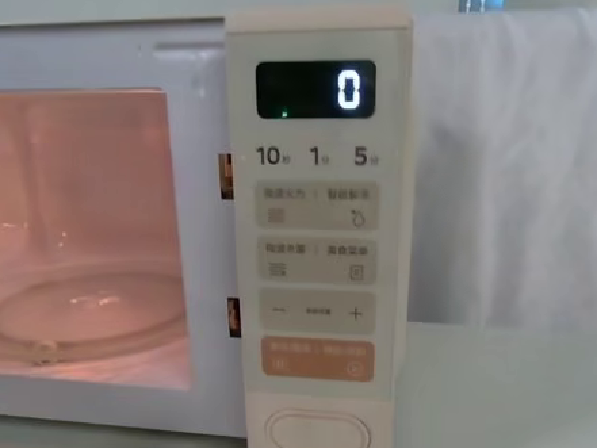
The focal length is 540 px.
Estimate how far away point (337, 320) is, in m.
0.27
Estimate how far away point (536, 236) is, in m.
0.58
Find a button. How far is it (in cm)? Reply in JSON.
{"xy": [328, 435], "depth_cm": 29.1}
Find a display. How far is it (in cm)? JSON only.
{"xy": [294, 90], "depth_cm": 23.2}
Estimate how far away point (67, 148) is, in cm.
55.5
